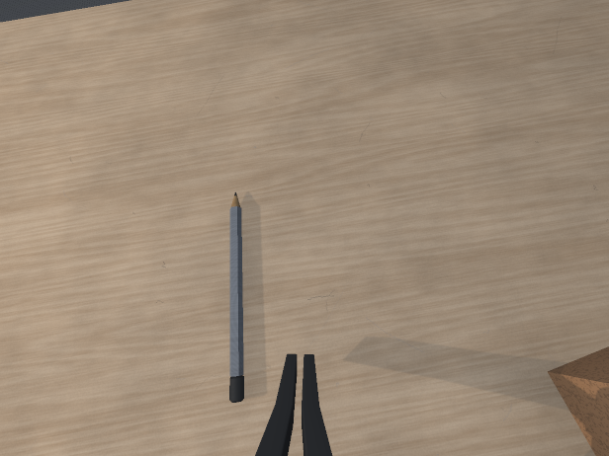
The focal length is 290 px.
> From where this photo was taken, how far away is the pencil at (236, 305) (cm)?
about 17 cm
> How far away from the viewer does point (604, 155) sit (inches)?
about 8 in
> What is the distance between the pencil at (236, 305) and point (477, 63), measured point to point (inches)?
about 10 in
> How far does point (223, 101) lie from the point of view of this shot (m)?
about 0.23 m
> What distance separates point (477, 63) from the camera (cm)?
about 22 cm
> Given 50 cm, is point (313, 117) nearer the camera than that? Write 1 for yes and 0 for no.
1
